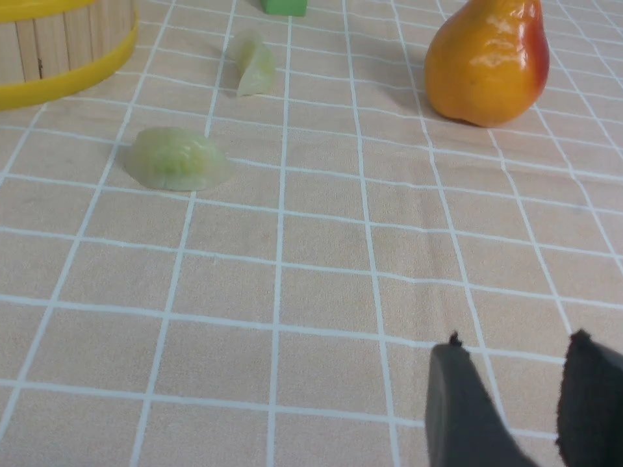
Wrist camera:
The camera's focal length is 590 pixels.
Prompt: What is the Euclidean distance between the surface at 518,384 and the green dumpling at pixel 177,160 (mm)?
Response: I'd say 200 mm.

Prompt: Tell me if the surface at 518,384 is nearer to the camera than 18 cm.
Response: No

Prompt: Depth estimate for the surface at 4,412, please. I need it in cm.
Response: The depth is 21.2 cm.

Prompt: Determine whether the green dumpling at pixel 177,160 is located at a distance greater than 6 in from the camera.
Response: Yes

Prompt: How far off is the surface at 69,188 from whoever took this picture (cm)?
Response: It's 30.8 cm away.

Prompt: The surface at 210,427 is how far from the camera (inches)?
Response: The depth is 8.8 in.

